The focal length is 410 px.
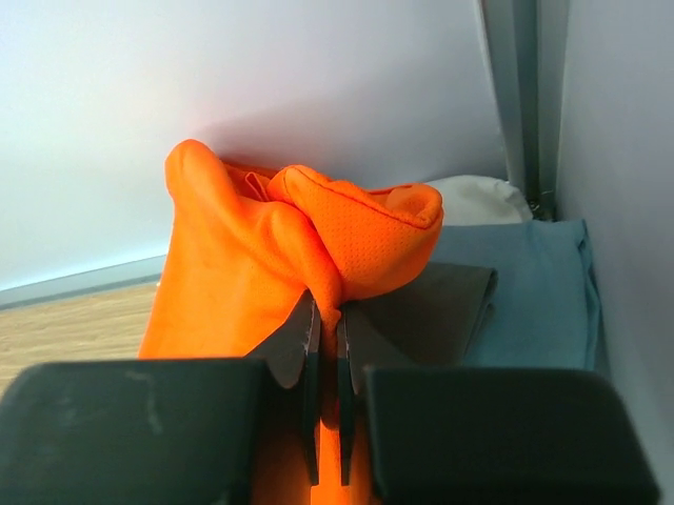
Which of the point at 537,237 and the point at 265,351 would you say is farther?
the point at 537,237

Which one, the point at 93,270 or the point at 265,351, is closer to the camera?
the point at 265,351

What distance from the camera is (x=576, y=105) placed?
0.641 ft

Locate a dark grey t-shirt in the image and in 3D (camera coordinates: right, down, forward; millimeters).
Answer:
[448,305], at (56, 27, 211)

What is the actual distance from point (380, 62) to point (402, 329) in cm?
14.2

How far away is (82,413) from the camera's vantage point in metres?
0.032

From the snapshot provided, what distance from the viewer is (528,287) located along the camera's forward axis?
0.723ft

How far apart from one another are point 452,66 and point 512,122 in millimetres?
54

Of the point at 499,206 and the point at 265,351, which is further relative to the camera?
the point at 499,206

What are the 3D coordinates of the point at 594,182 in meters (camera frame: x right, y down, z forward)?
(0.118, -0.032, 0.188)

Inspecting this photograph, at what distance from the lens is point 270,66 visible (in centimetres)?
22.3

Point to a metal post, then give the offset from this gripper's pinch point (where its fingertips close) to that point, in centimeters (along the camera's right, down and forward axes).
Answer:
(514, 95), offset (10.1, -10.6, 8.0)

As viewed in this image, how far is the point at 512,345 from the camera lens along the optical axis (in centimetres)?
21.5

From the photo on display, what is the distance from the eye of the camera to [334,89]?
0.785 feet

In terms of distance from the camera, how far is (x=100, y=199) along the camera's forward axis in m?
0.353

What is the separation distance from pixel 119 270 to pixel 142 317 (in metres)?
0.079

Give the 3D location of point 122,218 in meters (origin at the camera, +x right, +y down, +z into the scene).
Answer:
(-0.204, -0.032, 0.387)

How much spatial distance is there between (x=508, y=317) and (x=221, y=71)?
20.5 cm

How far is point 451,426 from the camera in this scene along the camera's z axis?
32 mm
